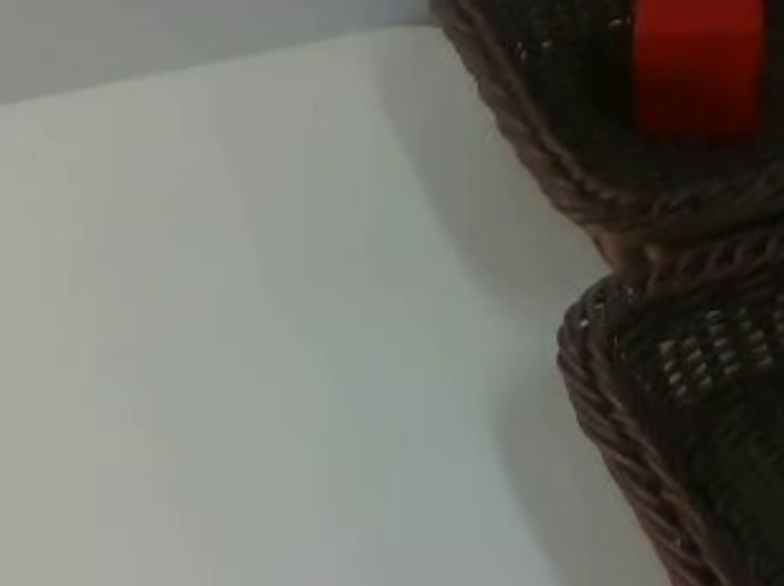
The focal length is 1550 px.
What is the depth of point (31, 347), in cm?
57.7
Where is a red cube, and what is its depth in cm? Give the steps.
Position in the image: (696, 44)
Edge pixels: (633, 47), (765, 47)
Apparent span = 765 - 633 = 132 px
Actual span ~ 5.0 cm
Depth = focal length * actual span / apparent span = 1550 * 5.0 / 132 = 58.7 cm
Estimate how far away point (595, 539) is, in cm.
51.7
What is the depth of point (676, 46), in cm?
58.7
